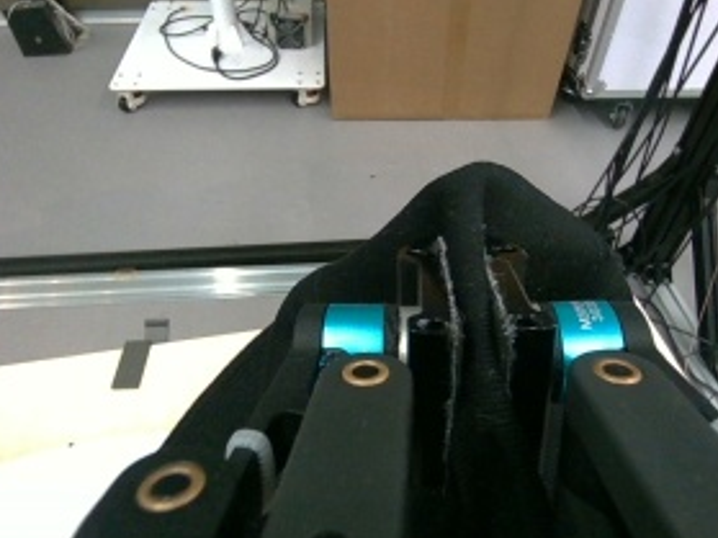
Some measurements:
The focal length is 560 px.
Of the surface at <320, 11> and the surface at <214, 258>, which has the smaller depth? the surface at <214, 258>
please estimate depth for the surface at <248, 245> 1.43 metres
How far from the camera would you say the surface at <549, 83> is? 1.73 metres
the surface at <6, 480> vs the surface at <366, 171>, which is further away the surface at <366, 171>
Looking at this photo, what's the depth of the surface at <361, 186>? 1.59 metres
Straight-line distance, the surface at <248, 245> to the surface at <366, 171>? 0.43 metres
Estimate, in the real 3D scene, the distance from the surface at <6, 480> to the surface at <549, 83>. 1.74 metres
